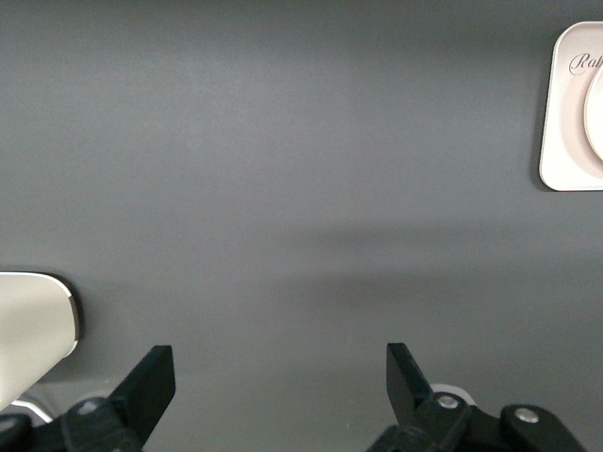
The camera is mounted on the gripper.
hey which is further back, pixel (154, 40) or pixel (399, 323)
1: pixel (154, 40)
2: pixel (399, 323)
2
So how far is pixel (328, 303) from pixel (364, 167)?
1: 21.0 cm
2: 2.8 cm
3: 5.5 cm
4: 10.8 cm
1
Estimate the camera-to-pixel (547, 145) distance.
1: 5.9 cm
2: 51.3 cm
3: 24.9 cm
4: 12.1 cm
2
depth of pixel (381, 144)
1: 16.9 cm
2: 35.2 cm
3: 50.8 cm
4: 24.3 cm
3
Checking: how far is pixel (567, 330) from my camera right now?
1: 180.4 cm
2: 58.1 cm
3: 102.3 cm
2
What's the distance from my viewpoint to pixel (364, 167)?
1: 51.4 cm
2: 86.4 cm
1
